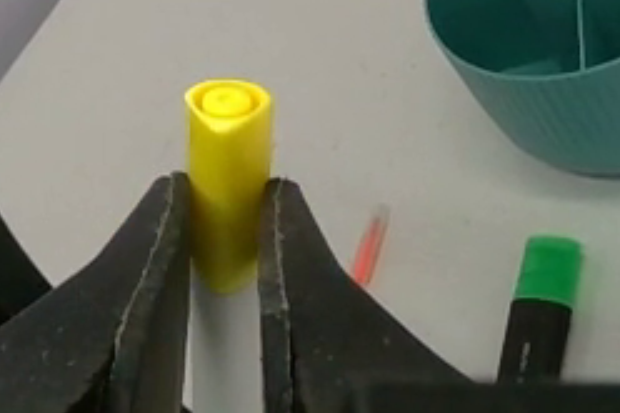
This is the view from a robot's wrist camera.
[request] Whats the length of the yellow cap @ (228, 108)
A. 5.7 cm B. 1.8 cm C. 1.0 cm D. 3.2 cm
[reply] D. 3.2 cm
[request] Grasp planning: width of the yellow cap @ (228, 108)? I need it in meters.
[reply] 0.010 m
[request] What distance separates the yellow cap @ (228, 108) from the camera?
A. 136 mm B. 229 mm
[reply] A. 136 mm
